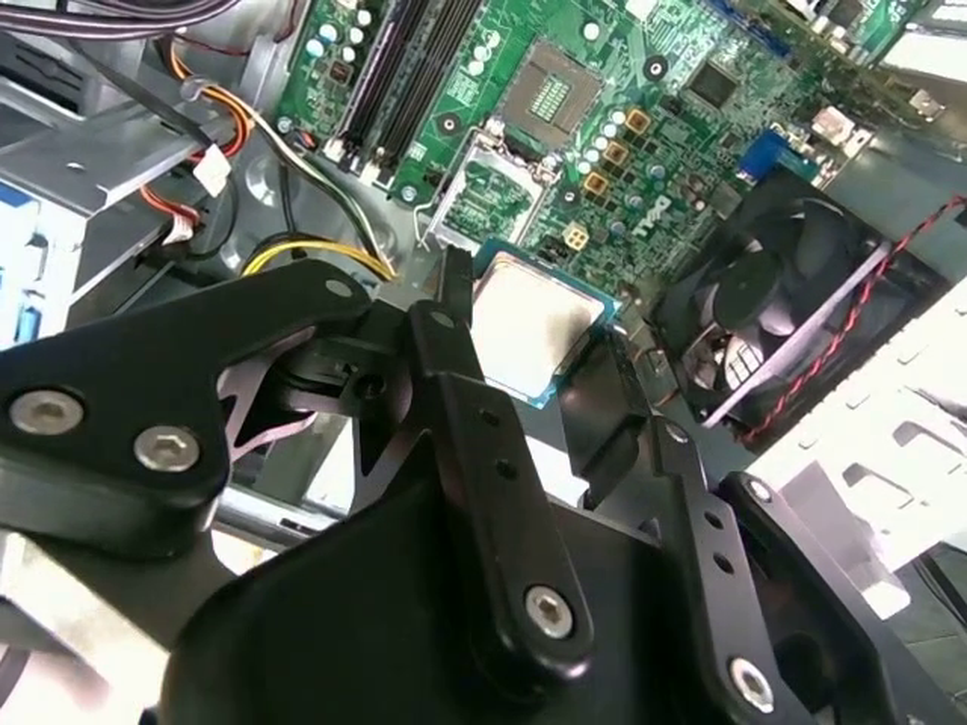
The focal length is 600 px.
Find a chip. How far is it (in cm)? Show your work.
Pixel: (552, 94)
Edges: (517, 78), (584, 115)
Span in the image = sqrt((584 - 517)^2 + (115 - 78)^2) = 77 px
Real span: about 3.9 cm
Distance from the camera = focal length * real span / span in the image = 600 * 3.9 / 77 = 30.4 cm
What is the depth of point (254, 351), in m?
0.086
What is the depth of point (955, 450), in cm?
42.6
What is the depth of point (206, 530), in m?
0.069
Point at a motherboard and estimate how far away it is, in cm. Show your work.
Pixel: (590, 135)
Edges: (321, 146), (860, 146)
Span in the image = 860 - 321 = 539 px
Real span: about 25.7 cm
Distance from the camera = focal length * real span / span in the image = 600 * 25.7 / 539 = 28.6 cm
